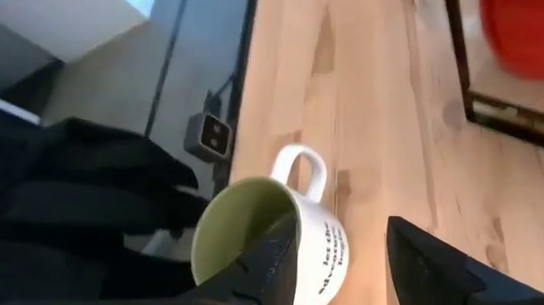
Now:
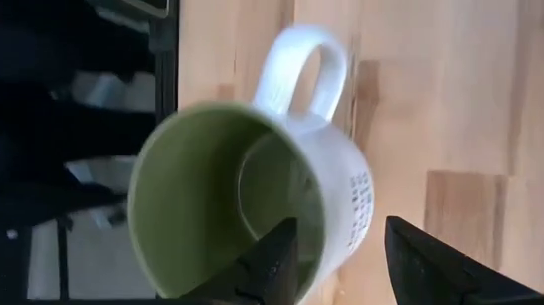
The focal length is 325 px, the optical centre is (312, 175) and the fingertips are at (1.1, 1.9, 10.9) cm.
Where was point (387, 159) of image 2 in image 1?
[358, 228]
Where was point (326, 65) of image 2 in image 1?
[314, 170]
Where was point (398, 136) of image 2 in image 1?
[363, 212]
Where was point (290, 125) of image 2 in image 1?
[291, 191]
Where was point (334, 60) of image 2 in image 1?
[318, 166]
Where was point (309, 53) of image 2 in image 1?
[298, 155]
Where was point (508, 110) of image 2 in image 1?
[426, 187]
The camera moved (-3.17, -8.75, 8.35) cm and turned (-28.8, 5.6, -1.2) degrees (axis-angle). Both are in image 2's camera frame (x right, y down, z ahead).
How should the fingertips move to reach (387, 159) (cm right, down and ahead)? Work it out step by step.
In image 1: (358, 228)
Lens distortion: small
Corrected for the turn = (358, 228) rotated by (28.8, -5.6, 1.2) degrees = (327, 60)
Shift in y = 60 − 159 = -99 px
Pixels from centre = 60 − 175 = -115 px
Depth = (focal length × move down − pixels from centre × move ahead) / shift = (325 × (-8.75) − (-115) × 8.35) / (-99) = (-2843.75 − (-960.25)) / (-99) = -1883.5 / (-99) = 19.0 cm
Right of the camera = (x − centre x) × depth / focal length = (387 − 312) × 19.0 / 325 = 4.4 cm
Down from the camera = (y − centre y) × depth / focal length = (159 − 175) × 19.0 / 325 = -0.9 cm
From the fingertips = (right, down, depth) − fingertips = (4.4, -0.9, 19.0) − (1.1, 1.9, 10.9) = (3.3, -2.8, 8.1) cm
Between the fingers? no
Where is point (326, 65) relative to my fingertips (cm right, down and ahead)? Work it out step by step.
In image 1: (314, 170)
Lens distortion: small
Corrected for the turn = (314, 170) rotated by (28.8, -5.6, 1.2) degrees = (281, -11)
Shift in y = -11 − 65 = -76 px
Pixels from centre = -11 − 175 = -186 px
Depth = (focal length × move down − pixels from centre × move ahead) / shift = (325 × (-8.75) − (-186) × 8.35) / (-76) = (-2843.75 − (-1553.1)) / (-76) = -1290.65 / (-76) = 17.0 cm
Right of the camera = (x − centre x) × depth / focal length = (326 − 312) × 17.0 / 325 = 0.7 cm
Down from the camera = (y − centre y) × depth / focal length = (65 − 175) × 17.0 / 325 = -5.8 cm
From the fingertips = (right, down, depth) − fingertips = (0.7, -5.8, 17.0) − (1.1, 1.9, 10.9) = (-0.4, -7.7, 6.1) cm
Between the fingers? no
